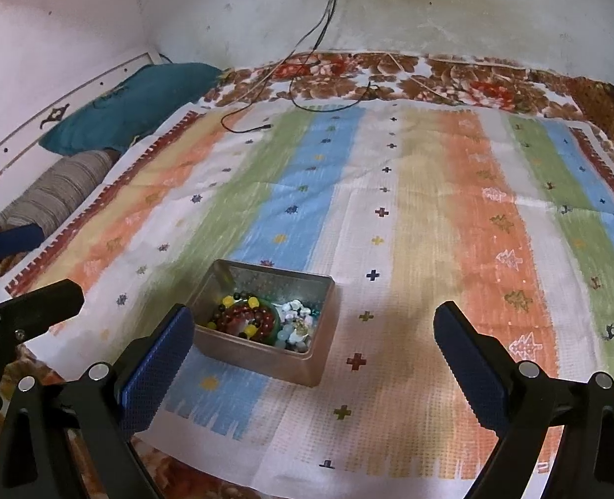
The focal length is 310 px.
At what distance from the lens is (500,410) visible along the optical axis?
6.0cm

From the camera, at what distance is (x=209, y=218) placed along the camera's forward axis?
484 mm

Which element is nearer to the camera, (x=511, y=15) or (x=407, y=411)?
(x=407, y=411)

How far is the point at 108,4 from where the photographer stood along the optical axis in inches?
29.76

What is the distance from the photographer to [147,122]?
2.614 feet

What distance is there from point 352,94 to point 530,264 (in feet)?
2.245

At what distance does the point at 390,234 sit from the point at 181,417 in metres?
0.339

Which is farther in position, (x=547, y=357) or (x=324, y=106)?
(x=324, y=106)

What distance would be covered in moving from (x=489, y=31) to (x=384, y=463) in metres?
1.149

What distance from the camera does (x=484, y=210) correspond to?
406 mm

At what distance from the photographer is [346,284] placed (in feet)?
1.187

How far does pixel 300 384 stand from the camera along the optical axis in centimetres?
27.8

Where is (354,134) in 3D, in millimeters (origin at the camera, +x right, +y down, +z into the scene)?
(102, -251, 627)

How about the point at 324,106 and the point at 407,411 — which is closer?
the point at 407,411

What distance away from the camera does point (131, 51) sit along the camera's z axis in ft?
3.157

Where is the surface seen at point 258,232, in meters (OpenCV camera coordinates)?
(-0.072, -0.025, 0.450)

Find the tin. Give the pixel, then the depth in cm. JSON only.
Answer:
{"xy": [307, 368], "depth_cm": 25.0}

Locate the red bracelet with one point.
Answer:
[245,315]

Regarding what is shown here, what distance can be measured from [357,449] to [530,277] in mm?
293
